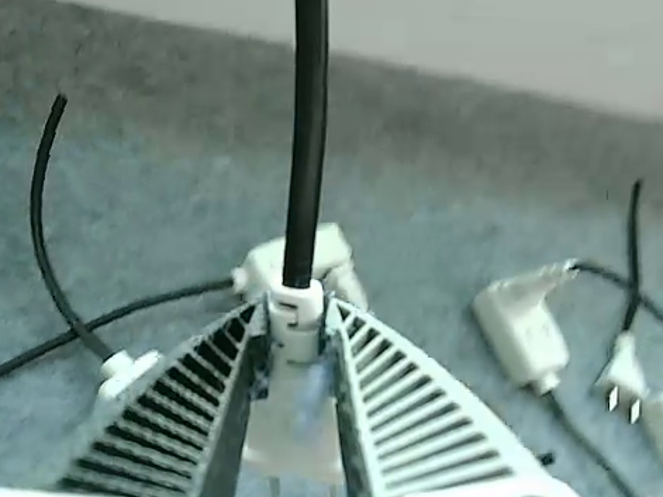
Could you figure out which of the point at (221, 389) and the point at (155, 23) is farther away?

the point at (155, 23)

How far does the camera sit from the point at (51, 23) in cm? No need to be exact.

~37 centimeters

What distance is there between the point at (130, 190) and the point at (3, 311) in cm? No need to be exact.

~8 centimeters

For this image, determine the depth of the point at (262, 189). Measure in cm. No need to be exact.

~34 centimeters

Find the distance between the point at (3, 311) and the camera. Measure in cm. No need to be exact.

~26 centimeters

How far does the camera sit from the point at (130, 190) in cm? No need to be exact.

~32 centimeters

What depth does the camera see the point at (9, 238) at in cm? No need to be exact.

~28 centimeters

